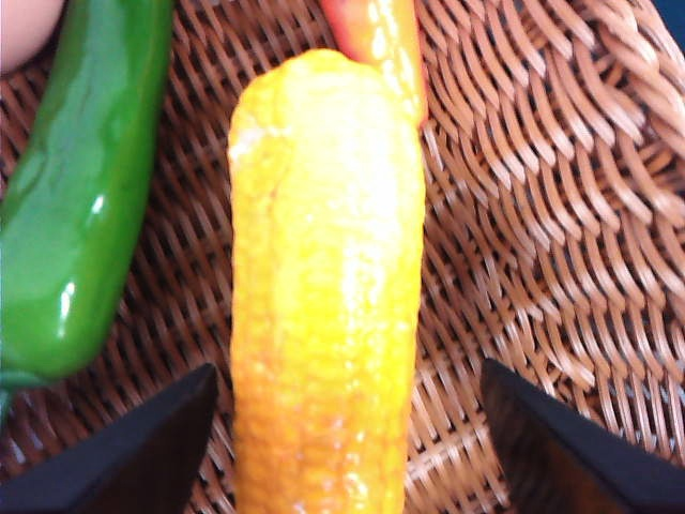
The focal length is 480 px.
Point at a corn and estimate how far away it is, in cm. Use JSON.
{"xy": [326, 290], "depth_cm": 10.0}
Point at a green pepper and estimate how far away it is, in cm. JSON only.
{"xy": [74, 214], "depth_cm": 11.8}
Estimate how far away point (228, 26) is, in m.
0.154
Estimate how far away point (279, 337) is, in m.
0.102
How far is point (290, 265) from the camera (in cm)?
10.2
